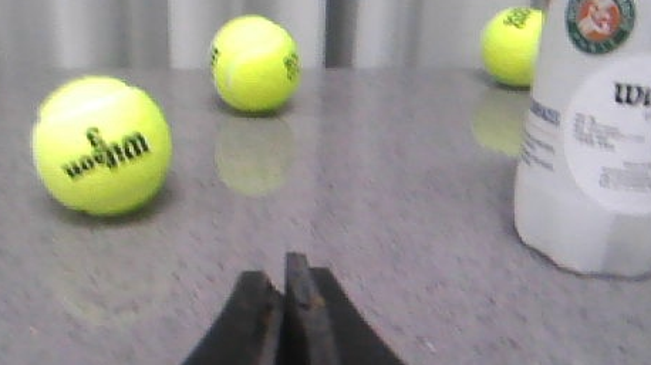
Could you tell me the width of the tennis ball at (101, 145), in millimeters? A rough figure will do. roughly 67 millimeters
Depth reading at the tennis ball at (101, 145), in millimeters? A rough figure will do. roughly 333 millimeters
